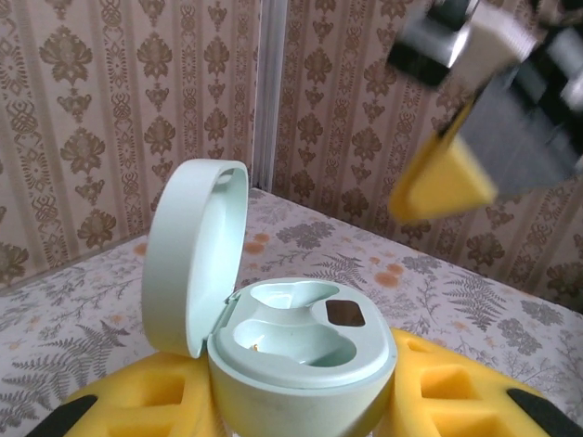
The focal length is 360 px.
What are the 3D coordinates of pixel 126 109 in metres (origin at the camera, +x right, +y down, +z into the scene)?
(-0.269, -0.179, 0.590)

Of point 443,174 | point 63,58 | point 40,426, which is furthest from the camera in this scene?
point 63,58

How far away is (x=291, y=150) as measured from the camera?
0.877 metres

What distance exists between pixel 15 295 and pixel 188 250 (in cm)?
57.3

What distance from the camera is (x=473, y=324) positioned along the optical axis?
0.531 metres

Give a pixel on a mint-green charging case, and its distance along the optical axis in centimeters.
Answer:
[304,349], 7.6 centimeters

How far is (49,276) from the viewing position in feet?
1.736

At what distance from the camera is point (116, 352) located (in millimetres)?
426

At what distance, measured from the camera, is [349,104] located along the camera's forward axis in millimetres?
752

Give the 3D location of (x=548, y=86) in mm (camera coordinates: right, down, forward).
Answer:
(125, -64, 174)

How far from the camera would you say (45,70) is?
477 mm

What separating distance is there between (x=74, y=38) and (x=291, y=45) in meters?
0.434

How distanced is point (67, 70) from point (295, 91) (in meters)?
0.458

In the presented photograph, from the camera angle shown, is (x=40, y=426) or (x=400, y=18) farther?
(x=400, y=18)

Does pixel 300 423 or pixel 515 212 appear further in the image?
pixel 515 212

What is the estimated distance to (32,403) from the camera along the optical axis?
36.1 cm

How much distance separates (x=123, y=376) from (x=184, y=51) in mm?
680

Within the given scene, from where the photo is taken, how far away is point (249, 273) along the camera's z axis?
587 millimetres
